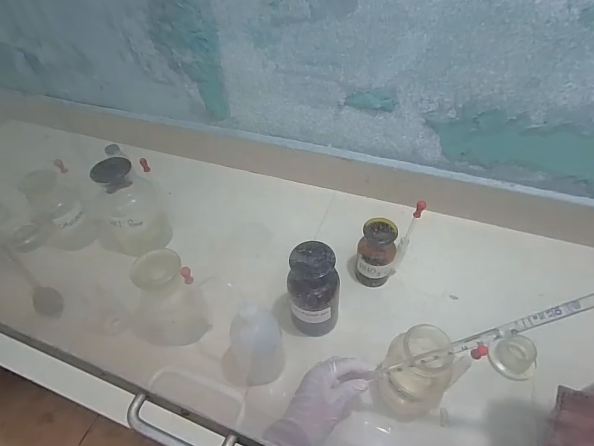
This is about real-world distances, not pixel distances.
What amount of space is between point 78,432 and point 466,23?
1768 mm

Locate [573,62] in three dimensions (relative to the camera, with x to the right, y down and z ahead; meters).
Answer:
(0.410, -0.238, 0.525)

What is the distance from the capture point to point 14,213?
77.3 cm

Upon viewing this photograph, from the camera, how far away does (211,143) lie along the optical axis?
927 millimetres

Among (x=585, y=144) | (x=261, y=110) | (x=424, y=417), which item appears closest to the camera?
(x=424, y=417)

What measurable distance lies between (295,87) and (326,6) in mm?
163

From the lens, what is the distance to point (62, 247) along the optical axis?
754mm

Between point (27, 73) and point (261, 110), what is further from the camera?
point (27, 73)

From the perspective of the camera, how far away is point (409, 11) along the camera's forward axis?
555 millimetres

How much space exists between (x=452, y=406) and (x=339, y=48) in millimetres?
616

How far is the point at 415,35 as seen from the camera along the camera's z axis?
575 mm

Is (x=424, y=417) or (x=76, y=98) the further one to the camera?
(x=76, y=98)

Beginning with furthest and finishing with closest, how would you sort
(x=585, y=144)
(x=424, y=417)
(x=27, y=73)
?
(x=27, y=73) → (x=585, y=144) → (x=424, y=417)

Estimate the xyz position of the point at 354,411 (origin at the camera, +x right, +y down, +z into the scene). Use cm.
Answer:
(8.5, 27.8, 52.3)

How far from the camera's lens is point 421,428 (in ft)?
1.69

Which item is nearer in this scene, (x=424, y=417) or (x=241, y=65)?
(x=424, y=417)

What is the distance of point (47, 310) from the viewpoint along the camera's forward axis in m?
0.69

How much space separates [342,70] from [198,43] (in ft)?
1.02

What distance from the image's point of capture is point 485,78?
583 mm

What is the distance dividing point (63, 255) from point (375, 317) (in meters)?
0.67

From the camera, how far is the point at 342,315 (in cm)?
67.5

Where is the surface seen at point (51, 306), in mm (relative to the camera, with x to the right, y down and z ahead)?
(-484, 164, 697)

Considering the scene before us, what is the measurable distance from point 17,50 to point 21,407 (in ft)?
4.57
